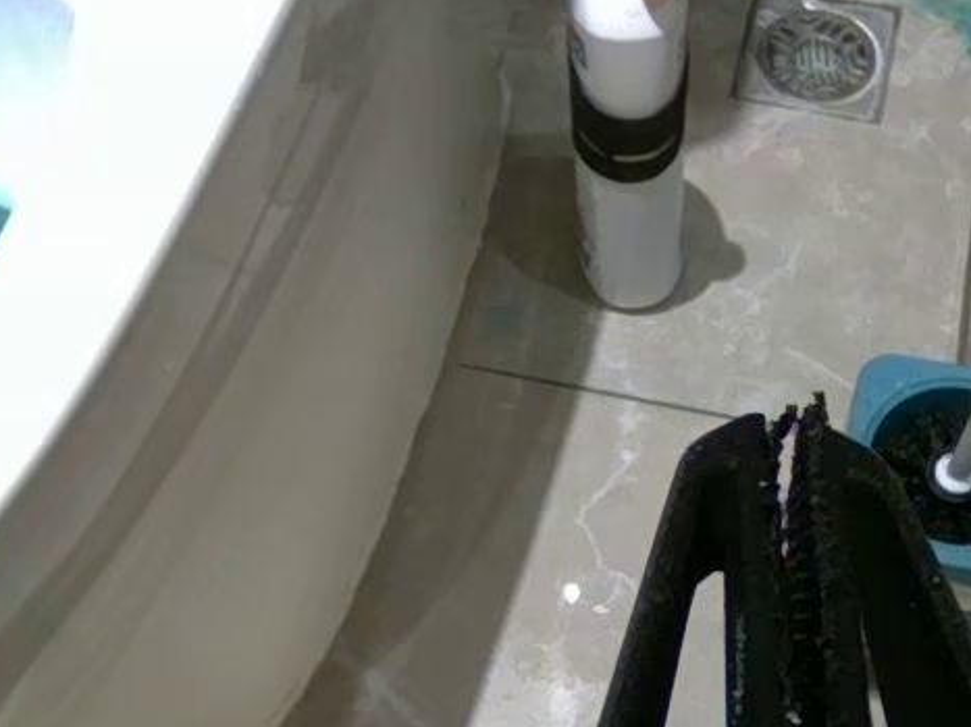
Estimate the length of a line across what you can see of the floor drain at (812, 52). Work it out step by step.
Physical span ≈ 9.4 cm
Opposite edges: (747, 40), (886, 66)
Apparent span = √((886 − 747)² + (66 − 40)²) = 141 px
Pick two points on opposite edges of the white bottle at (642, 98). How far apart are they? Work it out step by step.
Physical span ≈ 5.5 cm
Opposite edges: (571, 95), (683, 101)
Apparent span = √((683 − 571)² + (101 − 95)²) = 112 px
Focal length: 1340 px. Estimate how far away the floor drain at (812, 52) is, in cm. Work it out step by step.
Distance = focal length × physical span / apparent span = 1340 × 9.4 / 141 = 89.3 cm
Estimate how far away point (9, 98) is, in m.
0.530
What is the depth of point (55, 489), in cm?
33.3
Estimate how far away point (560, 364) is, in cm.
80.3
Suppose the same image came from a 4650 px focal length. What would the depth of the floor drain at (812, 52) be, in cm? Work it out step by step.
Distance = focal length × physical span / apparent span = 4650 × 9.4 / 141 = 310.0 cm
